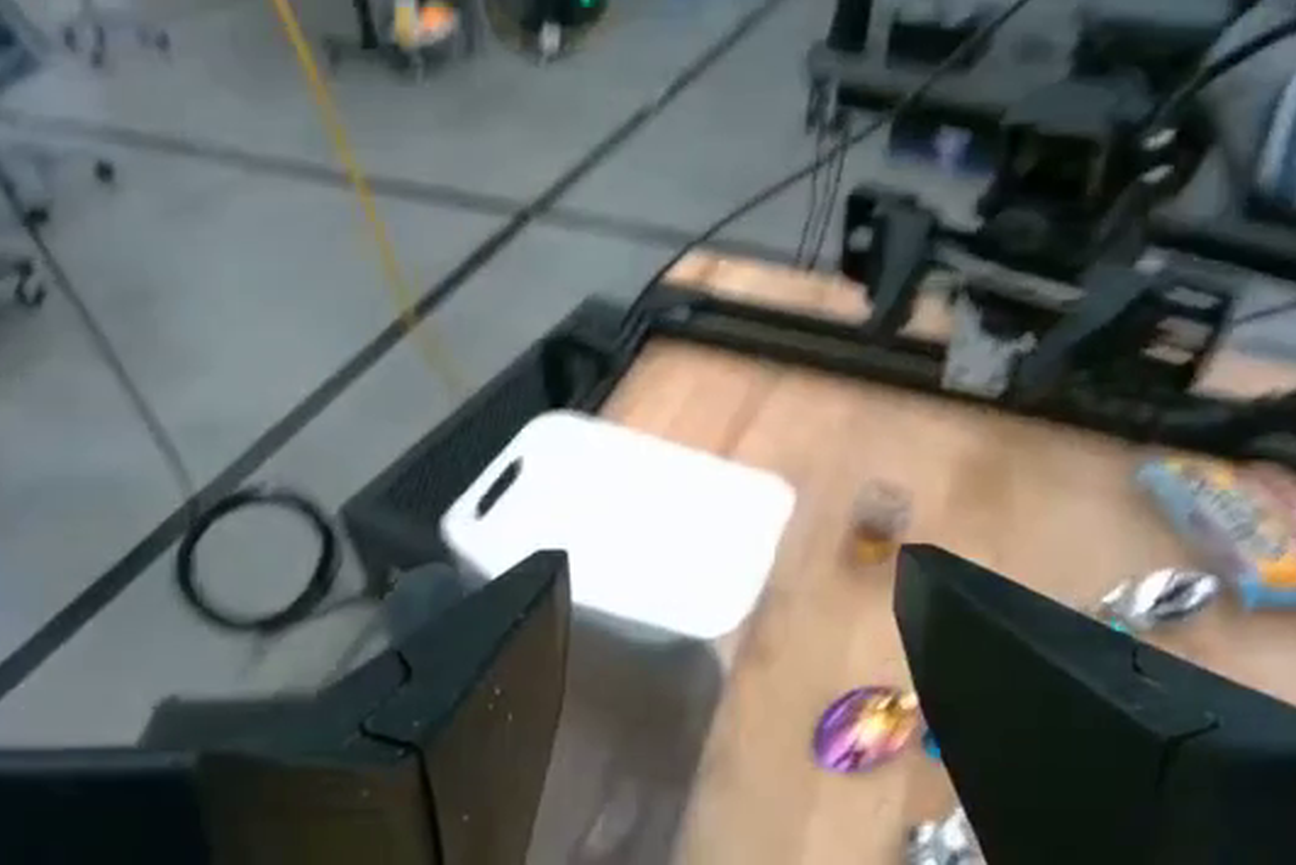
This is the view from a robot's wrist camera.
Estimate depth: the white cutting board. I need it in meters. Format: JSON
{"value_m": 0.508}

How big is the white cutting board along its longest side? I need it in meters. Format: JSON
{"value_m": 0.203}

